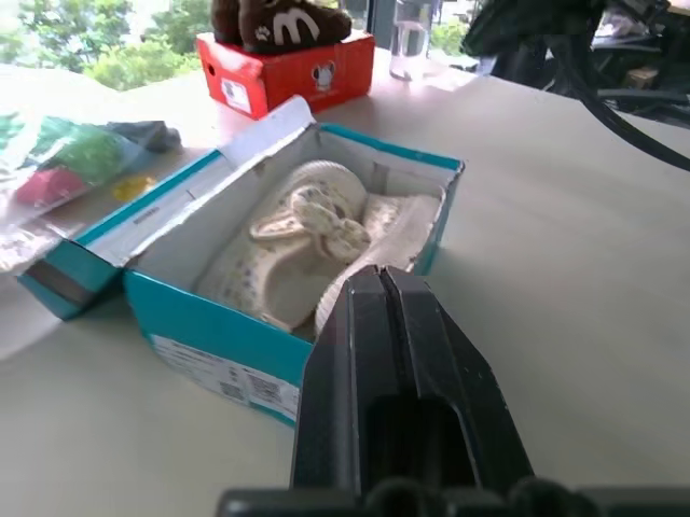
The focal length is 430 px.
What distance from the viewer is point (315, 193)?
294mm

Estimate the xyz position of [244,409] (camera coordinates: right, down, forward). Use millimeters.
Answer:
(-60, 88, 254)

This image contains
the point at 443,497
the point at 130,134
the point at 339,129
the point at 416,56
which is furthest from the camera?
the point at 416,56

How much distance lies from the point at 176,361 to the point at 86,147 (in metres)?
0.254

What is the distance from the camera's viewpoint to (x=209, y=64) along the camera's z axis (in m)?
0.589

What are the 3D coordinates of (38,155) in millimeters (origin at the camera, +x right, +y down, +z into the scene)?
(-257, -90, 354)

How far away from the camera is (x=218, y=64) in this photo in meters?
0.571

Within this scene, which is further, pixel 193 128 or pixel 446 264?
pixel 193 128

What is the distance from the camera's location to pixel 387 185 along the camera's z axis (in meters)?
0.361

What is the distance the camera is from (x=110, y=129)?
1.375 ft

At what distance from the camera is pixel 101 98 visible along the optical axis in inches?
17.94

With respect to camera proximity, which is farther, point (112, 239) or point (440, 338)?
point (112, 239)

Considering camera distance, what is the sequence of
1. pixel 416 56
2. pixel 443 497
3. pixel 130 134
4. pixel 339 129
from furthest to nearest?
pixel 416 56 > pixel 130 134 > pixel 339 129 > pixel 443 497

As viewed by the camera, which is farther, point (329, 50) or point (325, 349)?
point (329, 50)

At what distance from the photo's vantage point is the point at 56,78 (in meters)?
0.444

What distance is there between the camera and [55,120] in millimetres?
380

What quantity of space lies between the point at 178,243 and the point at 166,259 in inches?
0.48

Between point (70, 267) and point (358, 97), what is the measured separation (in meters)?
0.488

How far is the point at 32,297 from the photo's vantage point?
302 millimetres

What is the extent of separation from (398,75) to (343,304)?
2.334 feet

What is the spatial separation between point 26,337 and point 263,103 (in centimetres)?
37.5

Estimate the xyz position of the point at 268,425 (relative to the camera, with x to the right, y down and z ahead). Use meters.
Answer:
(-0.044, 0.095, 0.248)

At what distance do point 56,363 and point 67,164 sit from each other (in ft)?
0.646
